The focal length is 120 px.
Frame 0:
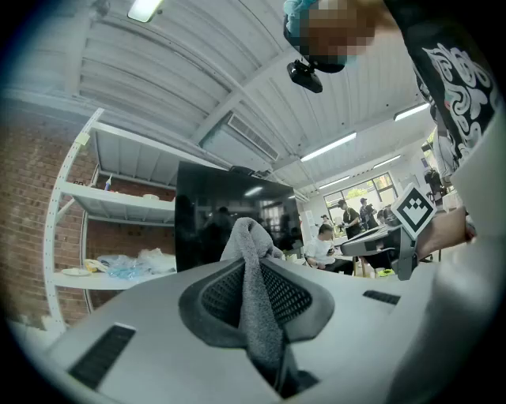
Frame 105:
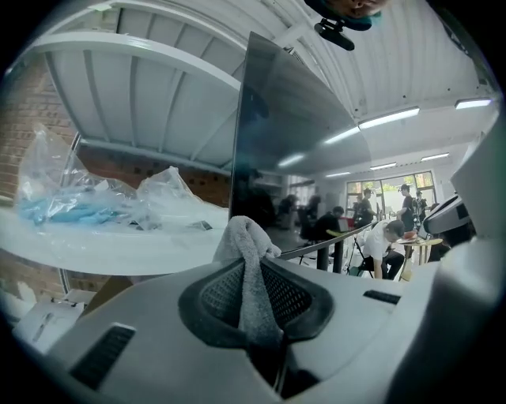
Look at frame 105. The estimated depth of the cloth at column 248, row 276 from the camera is 4 inches.
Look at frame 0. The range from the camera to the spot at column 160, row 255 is 24 inches.
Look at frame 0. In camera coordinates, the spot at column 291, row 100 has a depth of 59 inches.
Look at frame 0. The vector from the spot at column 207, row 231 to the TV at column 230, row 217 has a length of 7 inches.
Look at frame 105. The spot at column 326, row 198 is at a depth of 11 inches.
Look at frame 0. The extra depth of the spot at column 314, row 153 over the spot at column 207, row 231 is 59 inches.
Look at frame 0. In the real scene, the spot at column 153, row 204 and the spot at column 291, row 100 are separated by 85 inches, point to point.
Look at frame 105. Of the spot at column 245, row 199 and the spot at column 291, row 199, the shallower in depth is the spot at column 245, row 199.
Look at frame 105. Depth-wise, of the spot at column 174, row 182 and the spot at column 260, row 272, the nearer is the spot at column 260, row 272.
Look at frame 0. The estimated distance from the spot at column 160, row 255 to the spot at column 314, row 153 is 108 inches.
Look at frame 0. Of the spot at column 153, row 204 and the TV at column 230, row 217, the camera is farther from the TV at column 230, row 217.
